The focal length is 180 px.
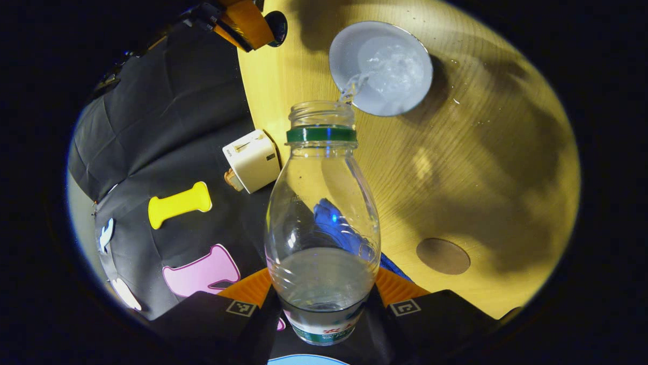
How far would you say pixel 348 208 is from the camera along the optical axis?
0.246 feet

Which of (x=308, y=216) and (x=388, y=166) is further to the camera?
(x=388, y=166)

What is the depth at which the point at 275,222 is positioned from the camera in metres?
0.078

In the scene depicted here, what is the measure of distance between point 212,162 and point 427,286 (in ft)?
2.496

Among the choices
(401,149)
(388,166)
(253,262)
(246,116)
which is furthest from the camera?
(246,116)

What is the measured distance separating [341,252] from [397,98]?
97 mm

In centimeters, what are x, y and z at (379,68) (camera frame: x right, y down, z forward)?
(3.5, -8.0, 8.0)

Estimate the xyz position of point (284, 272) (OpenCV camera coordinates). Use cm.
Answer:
(-2.0, 5.3, 7.6)

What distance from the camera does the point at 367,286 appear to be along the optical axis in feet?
0.260

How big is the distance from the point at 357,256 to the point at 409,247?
21.6 cm

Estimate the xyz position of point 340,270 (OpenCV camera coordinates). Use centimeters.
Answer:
(0.8, 4.8, 7.3)

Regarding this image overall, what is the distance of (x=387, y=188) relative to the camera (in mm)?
210

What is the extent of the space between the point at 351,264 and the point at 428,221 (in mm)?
147

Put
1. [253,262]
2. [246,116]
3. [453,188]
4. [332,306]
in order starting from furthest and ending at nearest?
1. [246,116]
2. [253,262]
3. [453,188]
4. [332,306]

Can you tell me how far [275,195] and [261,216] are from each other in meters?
0.500

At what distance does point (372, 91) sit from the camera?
0.093 metres

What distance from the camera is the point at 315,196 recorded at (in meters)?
0.074

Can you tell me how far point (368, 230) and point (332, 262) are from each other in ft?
0.080

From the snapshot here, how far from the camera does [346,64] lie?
88mm

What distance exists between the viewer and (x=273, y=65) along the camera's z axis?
9.40 inches

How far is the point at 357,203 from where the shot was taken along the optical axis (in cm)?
7.7

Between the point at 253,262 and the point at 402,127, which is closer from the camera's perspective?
the point at 402,127

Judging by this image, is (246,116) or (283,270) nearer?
(283,270)
